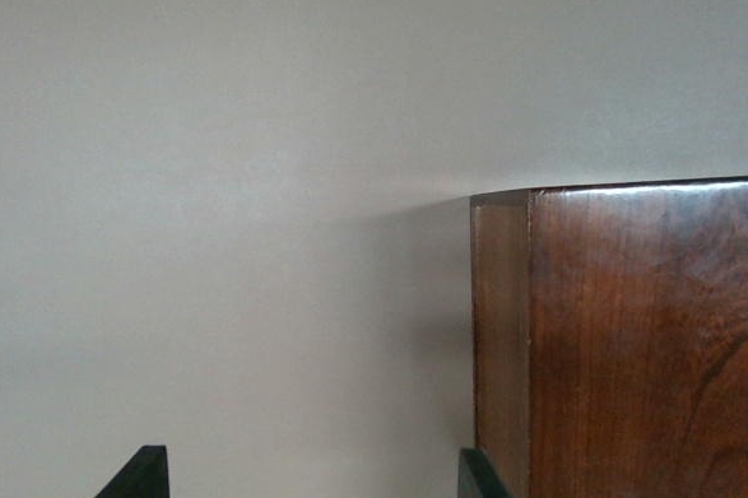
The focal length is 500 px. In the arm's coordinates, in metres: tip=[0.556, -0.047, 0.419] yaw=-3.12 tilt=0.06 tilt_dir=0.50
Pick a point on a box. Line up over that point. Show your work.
Box: pixel (621, 358)
Going straight down, the gripper lands at: (356, 296)
Error right in the image: about 0.206 m
Error up in the image: about -0.019 m
Image right, in the arm's axes = (cos(yaw), sin(yaw)) = (cos(-3.12), sin(-3.12)) = (-1.000, -0.022)
Image up, in the arm's axes = (-sin(yaw), cos(yaw)) = (0.022, -1.000)
Move = error right * image right + error up * image up = 0.206 * (-1.000, -0.022) + (-0.019) * (0.022, -1.000) = (-0.206, 0.014) m
Goal = tip + move = (0.556, -0.047) + (-0.206, 0.014) = (0.350, -0.033) m
Length of the move = sqrt((-0.206)^2 + 0.014^2) = 0.206 m
Lined up to begin with (within 0.02 m)? 0.206 >= 0.02, so no
